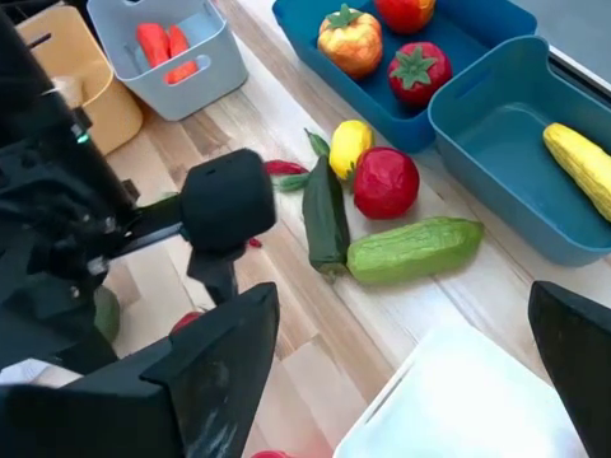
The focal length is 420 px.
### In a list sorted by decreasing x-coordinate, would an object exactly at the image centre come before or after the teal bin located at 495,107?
After

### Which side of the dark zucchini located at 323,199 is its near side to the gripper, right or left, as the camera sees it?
Right

